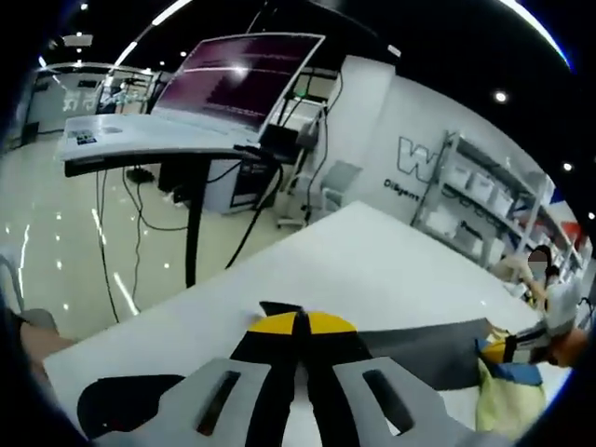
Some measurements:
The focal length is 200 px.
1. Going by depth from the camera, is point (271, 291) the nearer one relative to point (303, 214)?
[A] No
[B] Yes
B
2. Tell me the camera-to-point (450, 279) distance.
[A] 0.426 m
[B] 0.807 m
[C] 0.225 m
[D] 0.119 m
A
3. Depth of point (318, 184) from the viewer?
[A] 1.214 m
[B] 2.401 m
B
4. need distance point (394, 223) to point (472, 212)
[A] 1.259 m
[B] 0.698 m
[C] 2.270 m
C
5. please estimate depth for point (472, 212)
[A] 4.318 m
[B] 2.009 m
B
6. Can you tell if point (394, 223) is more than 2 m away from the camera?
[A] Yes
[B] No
B
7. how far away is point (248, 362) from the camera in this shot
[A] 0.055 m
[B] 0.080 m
A
